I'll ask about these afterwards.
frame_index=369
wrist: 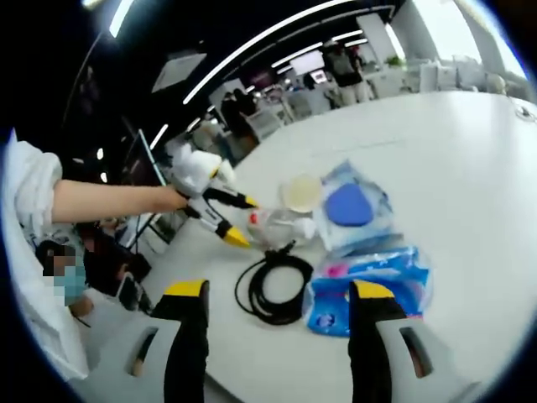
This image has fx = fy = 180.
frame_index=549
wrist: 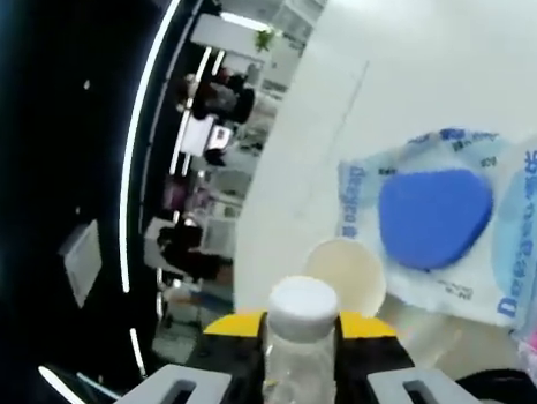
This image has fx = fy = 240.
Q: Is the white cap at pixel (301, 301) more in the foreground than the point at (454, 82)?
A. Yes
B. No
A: A. Yes
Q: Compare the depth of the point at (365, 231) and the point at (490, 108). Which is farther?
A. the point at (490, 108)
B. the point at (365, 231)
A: B. the point at (365, 231)
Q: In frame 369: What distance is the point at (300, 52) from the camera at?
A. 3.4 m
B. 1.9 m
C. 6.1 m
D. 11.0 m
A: A. 3.4 m
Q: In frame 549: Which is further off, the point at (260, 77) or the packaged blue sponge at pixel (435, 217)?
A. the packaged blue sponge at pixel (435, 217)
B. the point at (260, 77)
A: B. the point at (260, 77)
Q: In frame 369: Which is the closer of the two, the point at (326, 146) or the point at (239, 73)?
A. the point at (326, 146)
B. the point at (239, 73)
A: A. the point at (326, 146)
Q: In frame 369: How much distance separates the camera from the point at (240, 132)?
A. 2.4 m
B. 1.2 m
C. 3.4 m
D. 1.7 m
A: C. 3.4 m
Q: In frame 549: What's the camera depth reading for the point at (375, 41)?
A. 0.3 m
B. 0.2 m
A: A. 0.3 m
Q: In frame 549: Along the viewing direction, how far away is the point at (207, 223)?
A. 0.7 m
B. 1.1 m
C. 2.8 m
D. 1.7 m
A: C. 2.8 m
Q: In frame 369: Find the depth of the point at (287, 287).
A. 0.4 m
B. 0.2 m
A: B. 0.2 m
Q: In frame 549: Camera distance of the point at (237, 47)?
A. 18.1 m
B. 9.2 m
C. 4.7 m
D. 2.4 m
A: C. 4.7 m
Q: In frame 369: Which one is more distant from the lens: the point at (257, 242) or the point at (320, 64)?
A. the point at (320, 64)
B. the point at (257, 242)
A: A. the point at (320, 64)
